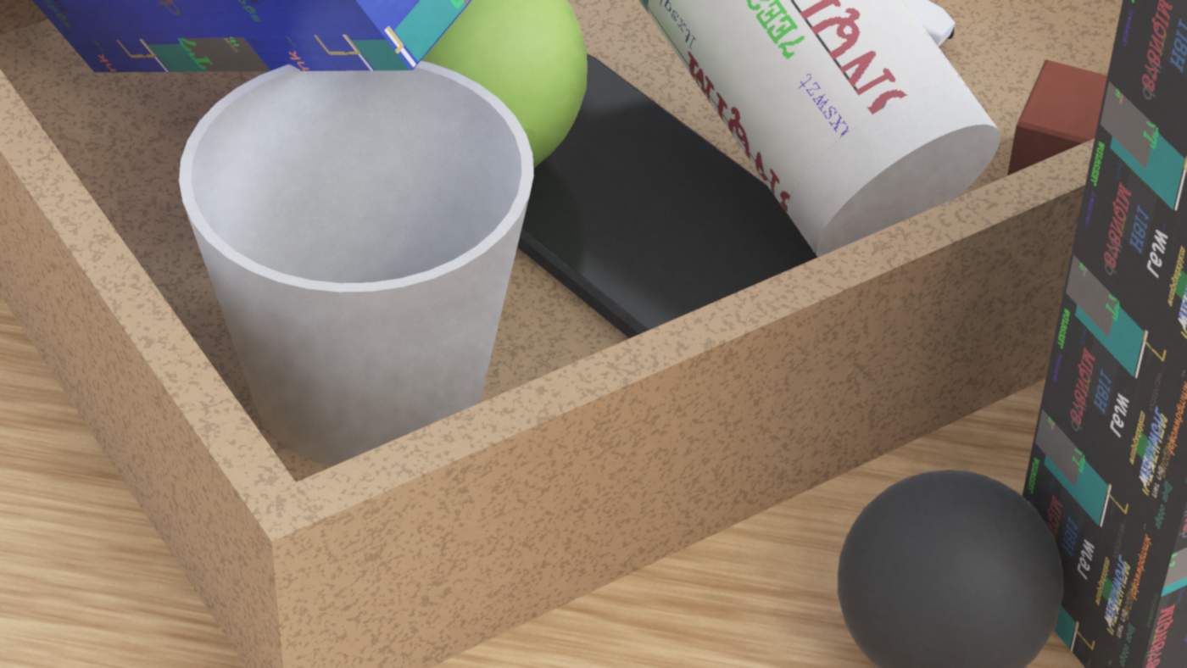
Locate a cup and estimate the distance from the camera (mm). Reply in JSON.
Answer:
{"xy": [359, 218], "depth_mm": 777}

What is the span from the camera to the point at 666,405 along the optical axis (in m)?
0.694

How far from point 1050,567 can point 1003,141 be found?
20.9 centimetres

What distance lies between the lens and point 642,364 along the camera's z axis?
685 millimetres

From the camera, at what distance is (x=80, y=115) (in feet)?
2.799

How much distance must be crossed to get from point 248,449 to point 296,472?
92 millimetres

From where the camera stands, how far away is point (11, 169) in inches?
28.79

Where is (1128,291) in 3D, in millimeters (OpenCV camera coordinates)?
(123, -10, 635)

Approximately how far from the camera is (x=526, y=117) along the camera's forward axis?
0.783m

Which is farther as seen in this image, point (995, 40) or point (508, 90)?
point (995, 40)

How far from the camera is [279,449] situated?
759mm

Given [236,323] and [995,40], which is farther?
[995,40]

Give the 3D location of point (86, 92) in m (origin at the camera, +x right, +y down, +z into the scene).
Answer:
(-0.158, -0.075, 0.861)

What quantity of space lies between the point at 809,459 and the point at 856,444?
16 millimetres

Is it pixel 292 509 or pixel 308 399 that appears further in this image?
pixel 308 399

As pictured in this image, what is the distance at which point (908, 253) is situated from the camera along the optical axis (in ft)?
2.344

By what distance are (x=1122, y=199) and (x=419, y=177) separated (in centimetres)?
22.0

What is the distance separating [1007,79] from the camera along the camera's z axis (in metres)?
0.875
